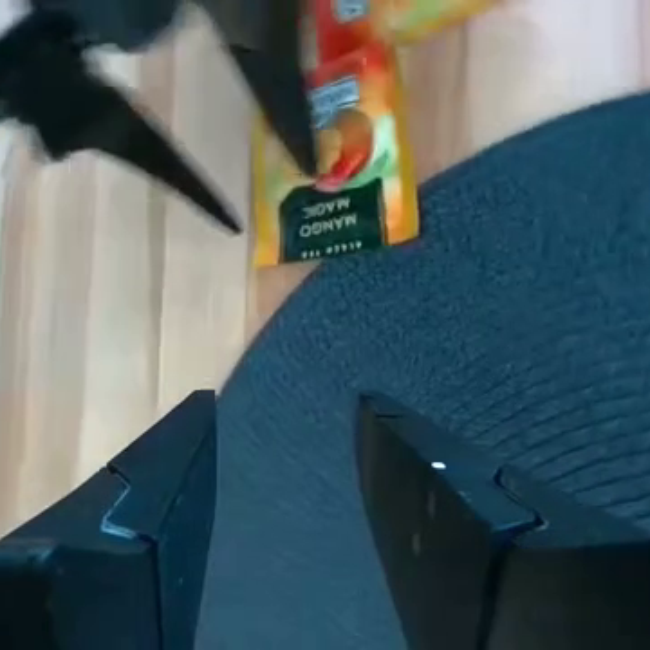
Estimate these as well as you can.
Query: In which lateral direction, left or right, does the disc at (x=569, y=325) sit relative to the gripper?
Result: Right, I think.
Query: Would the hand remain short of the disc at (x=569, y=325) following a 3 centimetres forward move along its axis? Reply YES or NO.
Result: YES
